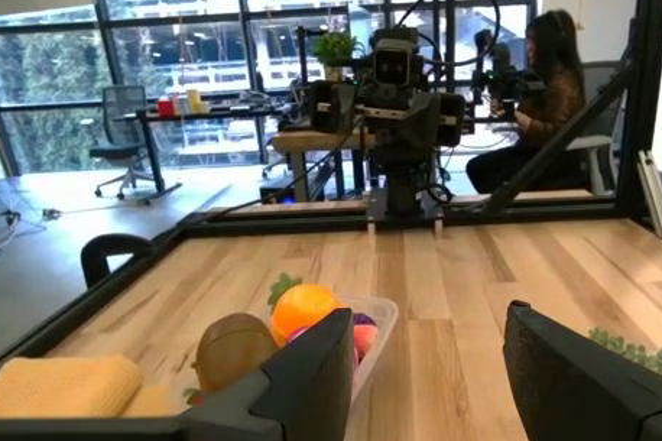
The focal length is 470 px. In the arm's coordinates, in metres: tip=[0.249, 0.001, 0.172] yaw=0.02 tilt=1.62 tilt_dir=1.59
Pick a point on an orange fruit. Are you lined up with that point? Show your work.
Orange fruit: at (308, 300)
Where the gripper would land if lowered straight down: below the picture
Gap right in the picture ≈ -0.071 m
Gap up in the picture ≈ 0.220 m
Picture right, in the arm's axes = (cos(yaw), sin(yaw)) = (cos(0.02), sin(0.02)) = (1.000, 0.020)
Picture up, in the arm's axes = (-sin(yaw), cos(yaw)) = (-0.020, 1.000)
Move = gap right × picture right + gap up × picture up = -0.071 × (1.000, 0.020) + 0.220 × (-0.020, 1.000) = (-0.075, 0.219) m
Goal = tip + move = (0.249, 0.001) + (-0.075, 0.219) = (0.174, 0.220) m
Length of the move = √((-0.075)² + 0.219²) = 0.231 m
Lined up (within 0.02 m)? 0.231 ≥ 0.02, so no
